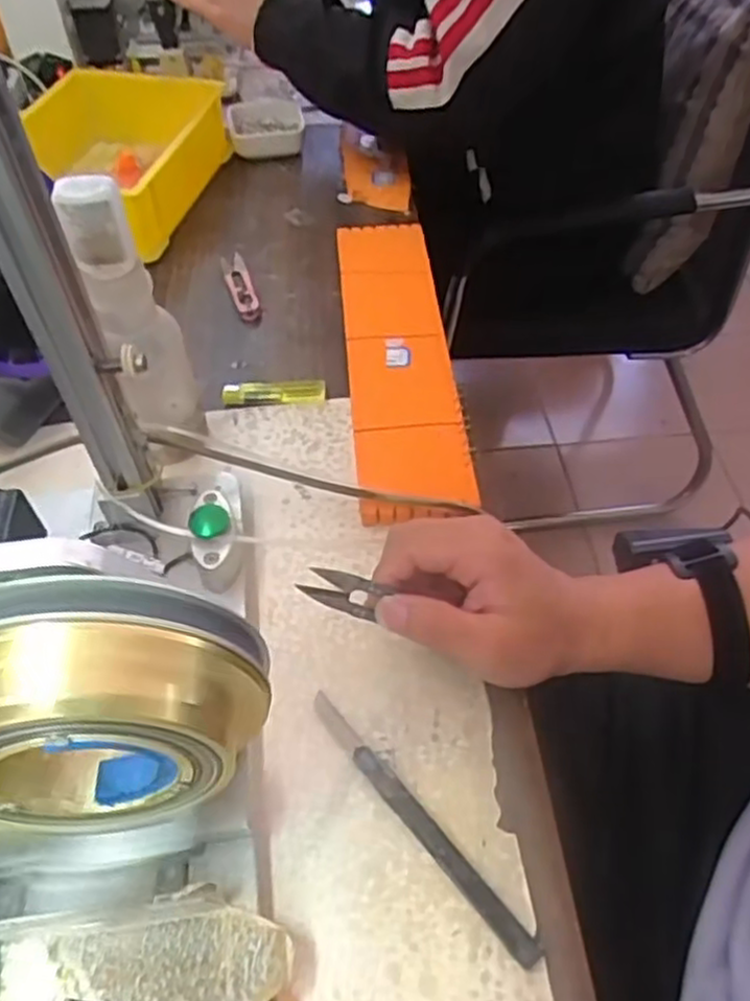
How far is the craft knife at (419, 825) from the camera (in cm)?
38.3
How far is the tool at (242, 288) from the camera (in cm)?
67.0
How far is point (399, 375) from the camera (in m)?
0.583
